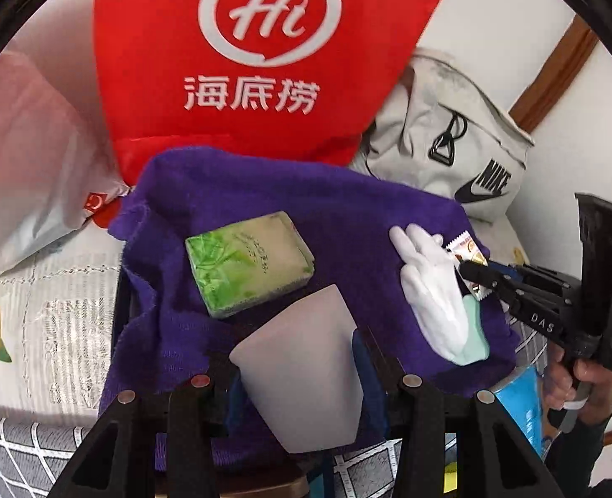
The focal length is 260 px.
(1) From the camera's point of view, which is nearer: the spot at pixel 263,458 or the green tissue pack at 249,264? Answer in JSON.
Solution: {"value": "spot at pixel 263,458"}
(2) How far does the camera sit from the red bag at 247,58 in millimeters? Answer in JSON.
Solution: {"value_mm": 130}
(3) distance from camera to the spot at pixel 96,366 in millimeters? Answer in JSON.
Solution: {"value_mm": 115}
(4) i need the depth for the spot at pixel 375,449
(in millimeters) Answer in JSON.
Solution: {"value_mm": 140}
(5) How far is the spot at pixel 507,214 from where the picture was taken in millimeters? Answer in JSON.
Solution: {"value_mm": 516}
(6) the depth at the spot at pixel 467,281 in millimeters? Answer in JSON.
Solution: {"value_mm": 203}
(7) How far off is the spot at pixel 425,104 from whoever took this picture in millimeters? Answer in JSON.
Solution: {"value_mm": 220}
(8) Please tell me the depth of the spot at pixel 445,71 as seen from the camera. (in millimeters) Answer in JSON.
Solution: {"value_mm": 192}
